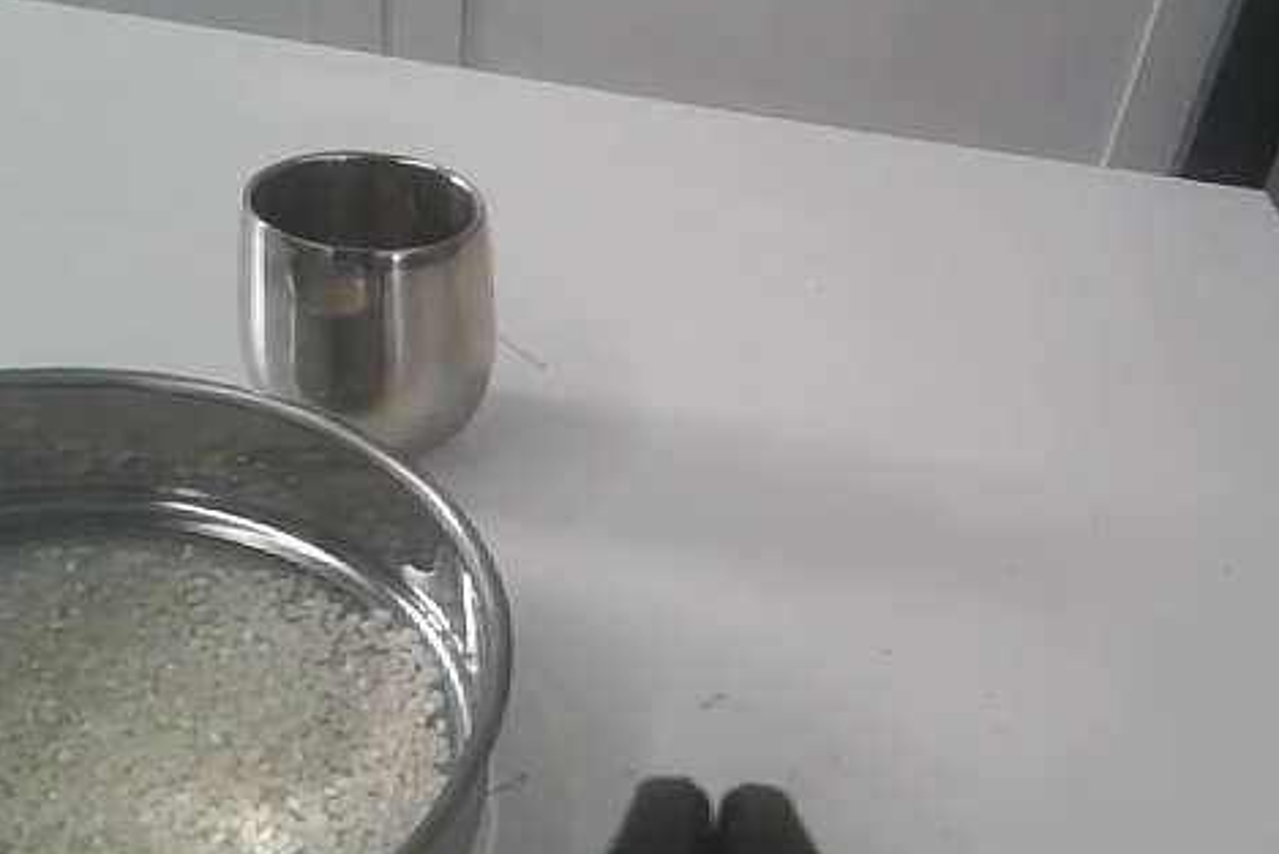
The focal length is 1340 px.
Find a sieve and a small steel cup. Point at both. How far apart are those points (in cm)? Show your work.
Sieve: at (175, 596), depth ≈ 35.8 cm
Small steel cup: at (374, 287), depth ≈ 37.4 cm
Gap in the image plane ≈ 9.8 cm
Depth gap = 37.4 - 35.8 = 1.6 cm
Total distance = √(gap in the image plane² + depth gap²) = √(9.8² + 1.6²) = 9.9 cm
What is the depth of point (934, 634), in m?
0.395
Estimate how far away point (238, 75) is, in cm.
67.3
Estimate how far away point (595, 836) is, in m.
0.318
